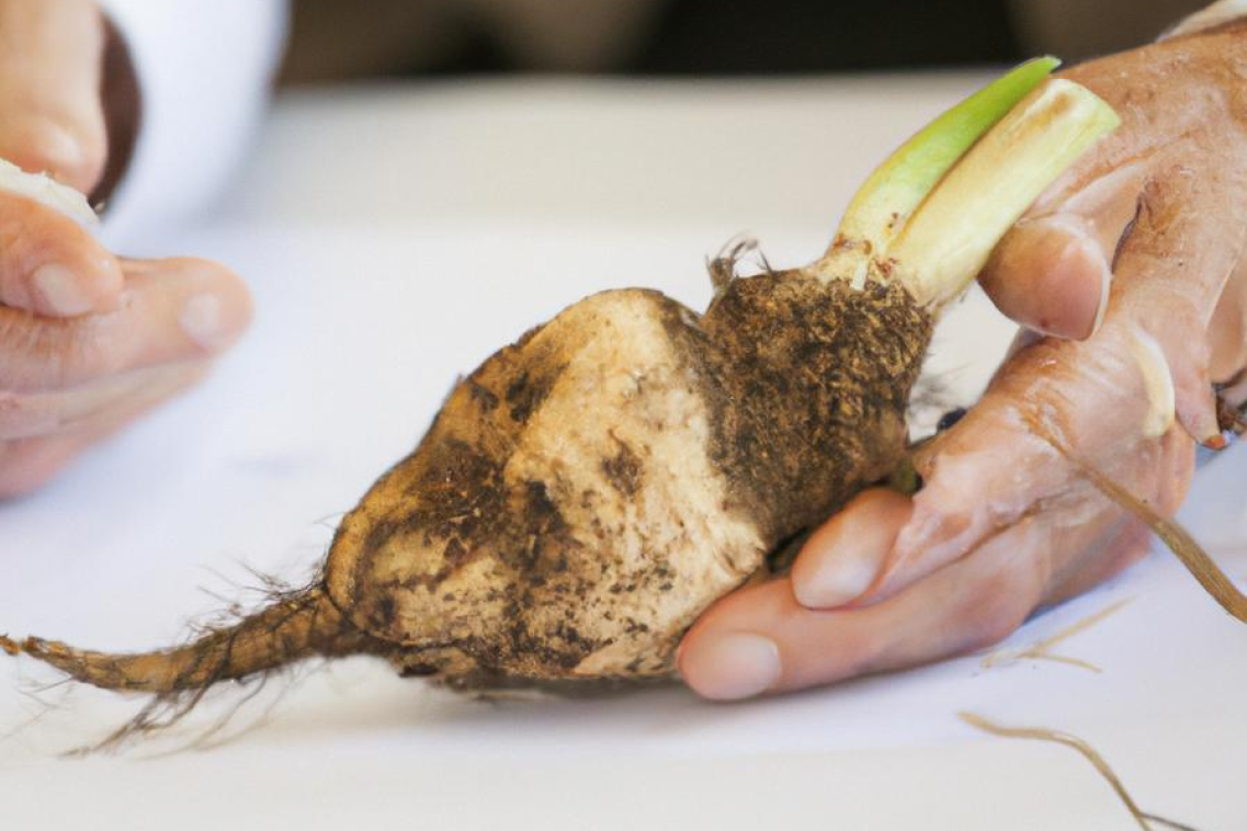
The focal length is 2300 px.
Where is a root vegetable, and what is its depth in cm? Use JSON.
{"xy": [649, 436], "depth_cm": 38.6}
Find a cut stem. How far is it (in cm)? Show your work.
Location: (996, 188)
Endpoints: (905, 284), (1088, 91)
Size in the image = √((1088 - 905)² + (284 - 91)²) = 266 px
Actual size ≈ 4.5 cm
Depth = focal length · actual size / size in the image = 2300 · 4.5 / 266 = 38.9 cm
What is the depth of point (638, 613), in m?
0.39
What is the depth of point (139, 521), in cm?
41.2
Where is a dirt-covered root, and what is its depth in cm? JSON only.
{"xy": [202, 653], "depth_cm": 38.6}
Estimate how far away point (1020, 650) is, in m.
0.39
